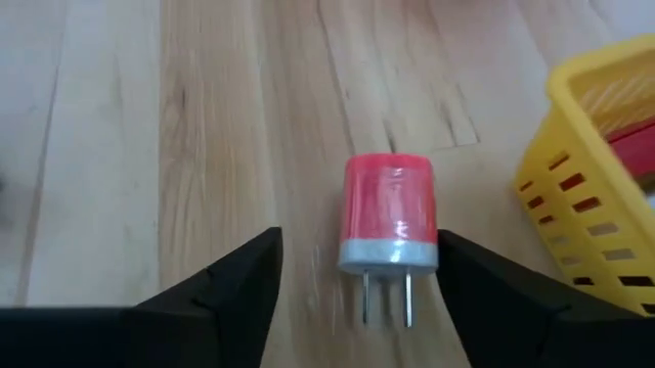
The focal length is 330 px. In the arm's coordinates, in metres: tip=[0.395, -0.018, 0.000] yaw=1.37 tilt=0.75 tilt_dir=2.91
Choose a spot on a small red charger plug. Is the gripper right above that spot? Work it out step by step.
Small red charger plug: at (389, 220)
Spot straight below the gripper: (359, 242)
Error right in the picture ≈ 0.007 m
Error up in the picture ≈ 0.002 m
Picture right, in the arm's axes = (cos(yaw), sin(yaw)) = (cos(1.37), sin(1.37)) = (0.199, 0.980)
Picture up, in the arm's axes = (-sin(yaw), cos(yaw)) = (-0.980, 0.199)
Move = error right · picture right + error up · picture up = 0.007 · (0.199, 0.980) + 0.002 · (-0.980, 0.199) = (-0.001, 0.007) m
Target = tip + move = (0.395, -0.018) + (-0.001, 0.007) = (0.394, -0.011) m
Distance to move = √((-0.001)² + 0.007²) = 0.007 m
Lined up (within 0.02 m)? 0.007 < 0.02, so yes
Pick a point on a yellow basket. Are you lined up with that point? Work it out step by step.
Yellow basket: at (604, 174)
Spot straight below the gripper: (359, 242)
Error right in the picture ≈ 0.054 m
Error up in the picture ≈ 0.008 m
Picture right, in the arm's axes = (cos(yaw), sin(yaw)) = (cos(1.37), sin(1.37)) = (0.199, 0.980)
Picture up, in the arm's axes = (-sin(yaw), cos(yaw)) = (-0.980, 0.199)
Move = error right · picture right + error up · picture up = 0.054 · (0.199, 0.980) + 0.008 · (-0.980, 0.199) = (0.003, 0.055) m
Target = tip + move = (0.395, -0.018) + (0.003, 0.055) = (0.398, 0.037) m
Distance to move = √(0.003² + 0.055²) = 0.055 m
Lined up (within 0.02 m)? 0.055 ≥ 0.02, so no
